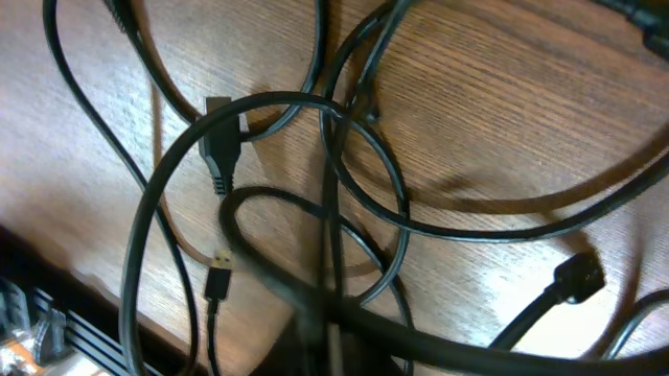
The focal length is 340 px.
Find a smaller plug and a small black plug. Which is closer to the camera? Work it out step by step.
Smaller plug: at (220, 145), depth ≈ 17.2 cm
Small black plug: at (579, 272), depth ≈ 14.4 cm
Depths: 14.4 < 17.2
Closer: small black plug
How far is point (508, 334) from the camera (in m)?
0.158
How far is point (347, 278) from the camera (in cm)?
19.9
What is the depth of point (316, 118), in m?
0.170
